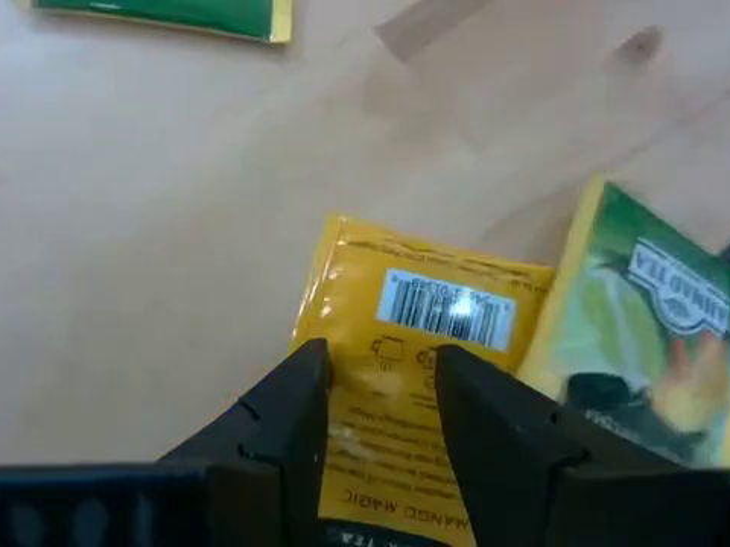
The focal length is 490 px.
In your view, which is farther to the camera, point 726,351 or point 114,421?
point 726,351

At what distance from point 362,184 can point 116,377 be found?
0.071 metres

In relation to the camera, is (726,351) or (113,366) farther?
(726,351)

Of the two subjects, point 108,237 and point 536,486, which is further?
point 108,237

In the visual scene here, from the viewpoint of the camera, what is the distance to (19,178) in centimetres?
10.5

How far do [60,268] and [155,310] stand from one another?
0.074ft

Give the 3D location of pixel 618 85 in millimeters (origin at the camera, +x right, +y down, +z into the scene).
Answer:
(72, -54, 144)

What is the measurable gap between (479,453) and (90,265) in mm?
88

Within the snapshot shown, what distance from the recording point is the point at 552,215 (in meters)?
0.131

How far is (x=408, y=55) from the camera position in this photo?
0.132m

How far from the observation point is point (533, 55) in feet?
0.460

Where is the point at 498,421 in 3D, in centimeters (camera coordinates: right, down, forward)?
(2.0, 2.2, 7.5)

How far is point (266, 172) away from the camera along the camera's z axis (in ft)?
0.384

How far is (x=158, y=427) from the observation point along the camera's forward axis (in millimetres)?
101

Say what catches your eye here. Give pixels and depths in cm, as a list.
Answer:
- green sachet (648, 328): 11.7 cm
- barcode (435, 310): 10.9 cm

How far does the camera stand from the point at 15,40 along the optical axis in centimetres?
11.0

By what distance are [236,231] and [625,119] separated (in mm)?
113

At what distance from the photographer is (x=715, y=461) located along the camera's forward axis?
0.120 m
